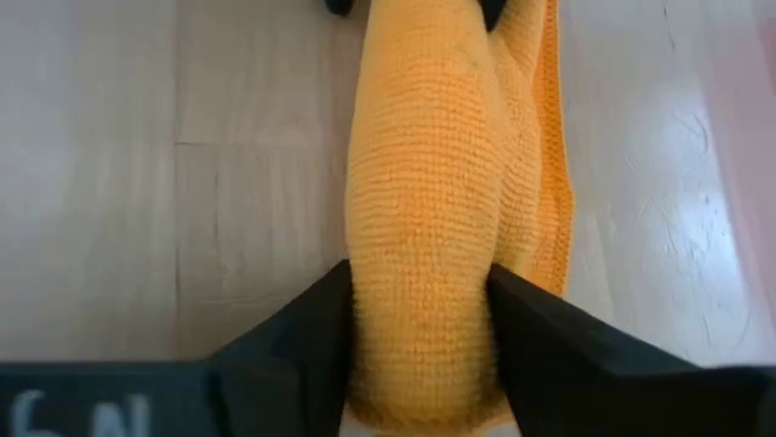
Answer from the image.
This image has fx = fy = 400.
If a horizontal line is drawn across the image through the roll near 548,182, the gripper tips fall below it.
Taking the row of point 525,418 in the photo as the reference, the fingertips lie above it.
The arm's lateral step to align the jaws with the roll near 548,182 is 42 millimetres to the right.
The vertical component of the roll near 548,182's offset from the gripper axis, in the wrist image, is 22 millimetres up.
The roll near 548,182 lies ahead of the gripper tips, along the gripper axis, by 30 millimetres.
